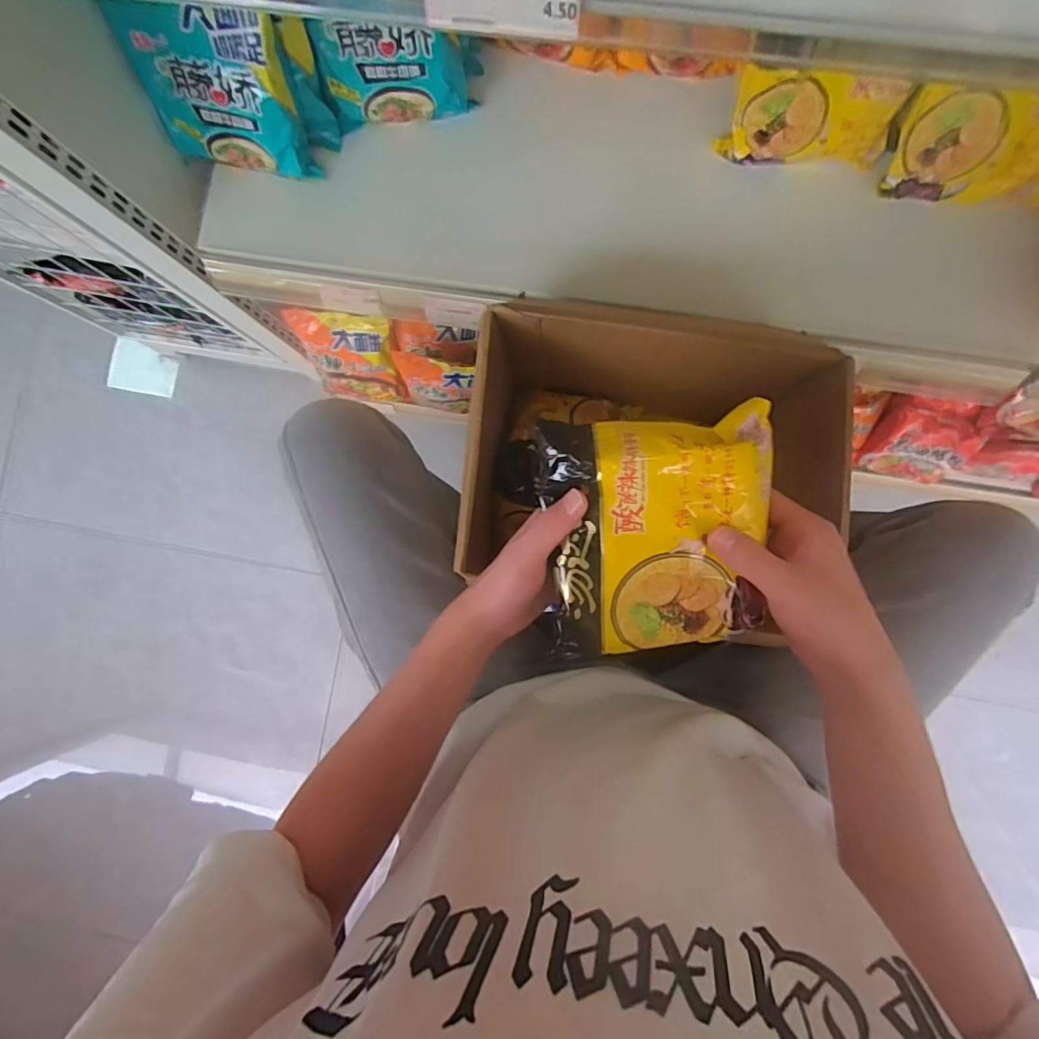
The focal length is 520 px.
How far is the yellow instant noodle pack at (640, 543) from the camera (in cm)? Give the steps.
Edge pixels: (651, 420), (651, 650)
Real span ~ 14.4 cm
Span in the image = 650 - 420 = 230 px
Distance = focal length * real span / span in the image = 520 * 14.4 / 230 = 32.6 cm
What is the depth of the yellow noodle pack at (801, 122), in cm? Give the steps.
Edge pixels: (736, 83), (909, 98)
Real span ~ 16.6 cm
Span in the image = sqrt((909 - 736)**2 + (98 - 83)**2) = 174 px
Distance = focal length * real span / span in the image = 520 * 16.6 / 174 = 49.6 cm
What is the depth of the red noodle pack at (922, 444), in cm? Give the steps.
Edge pixels: (865, 440), (984, 440)
Real span ~ 18.3 cm
Span in the image = 984 - 865 = 119 px
Distance = focal length * real span / span in the image = 520 * 18.3 / 119 = 80.0 cm
